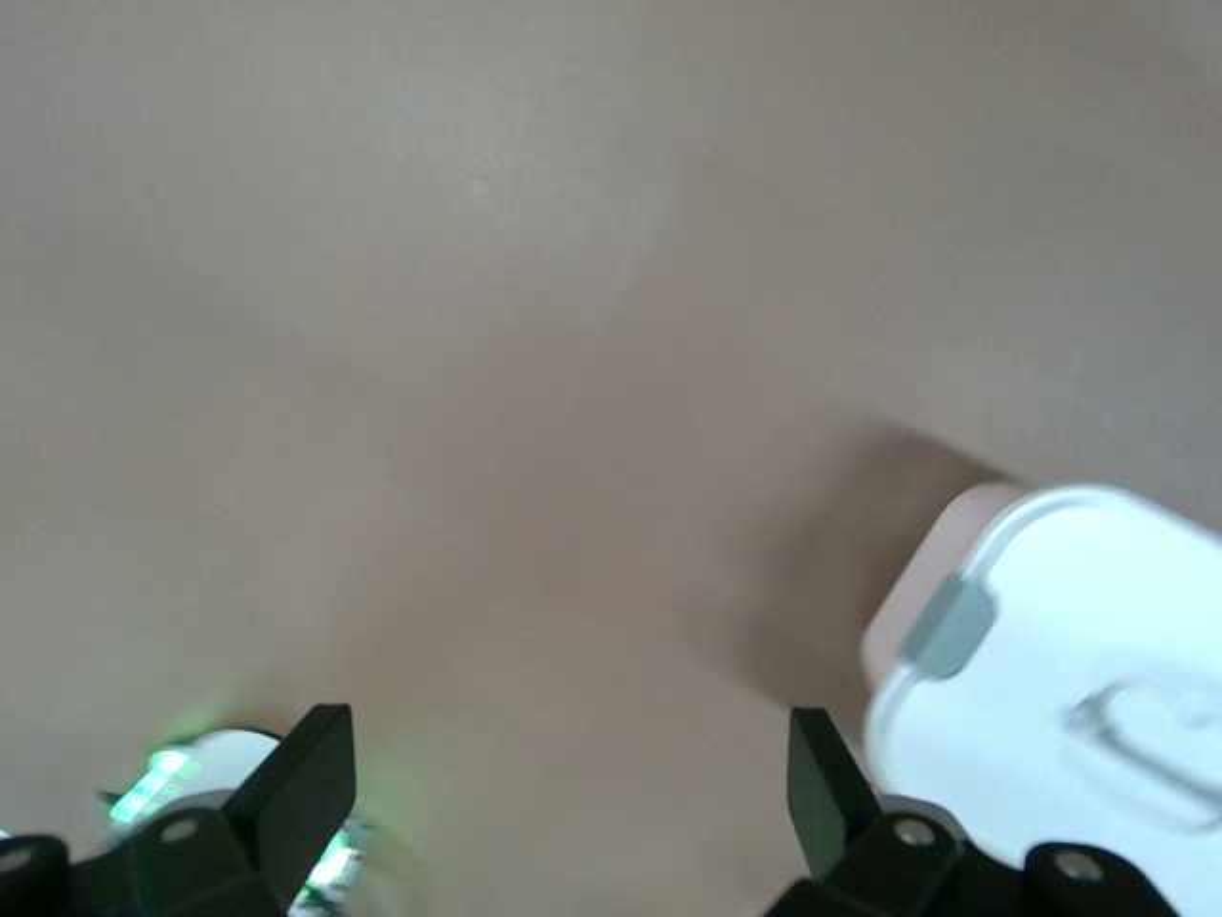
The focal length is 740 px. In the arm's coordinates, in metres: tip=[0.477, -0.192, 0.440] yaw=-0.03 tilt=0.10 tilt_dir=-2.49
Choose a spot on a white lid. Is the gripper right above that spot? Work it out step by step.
White lid: at (1075, 726)
Where the gripper would land: (647, 460)
Error right in the image ≈ 0.271 m
Error up in the image ≈ -0.148 m
Image right, in the arm's axes = (cos(yaw), sin(yaw)) = (cos(-0.03), sin(-0.03)) = (1.000, -0.030)
Image up, in the arm's axes = (-sin(yaw), cos(yaw)) = (0.030, 1.000)
Move = error right × image right + error up × image up = 0.271 × (1.000, -0.030) + (-0.148) × (0.030, 1.000) = (0.267, -0.156) m
Goal = tip + move = (0.477, -0.192) + (0.267, -0.156) = (0.744, -0.348) m
Distance to move = √(0.267² + (-0.156)²) = 0.309 m
Lined up (within 0.02 m)? 0.309 ≥ 0.02, so no
